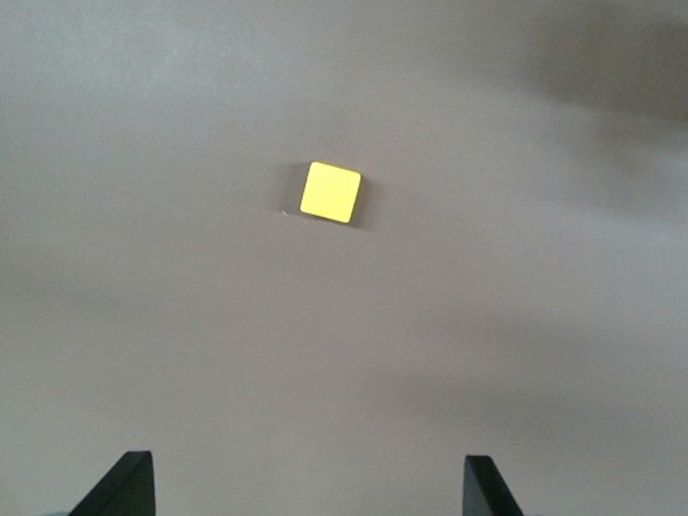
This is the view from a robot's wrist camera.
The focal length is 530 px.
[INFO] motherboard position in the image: not in view
[INFO] distance from fingertips to the block (centimeters): 37.9
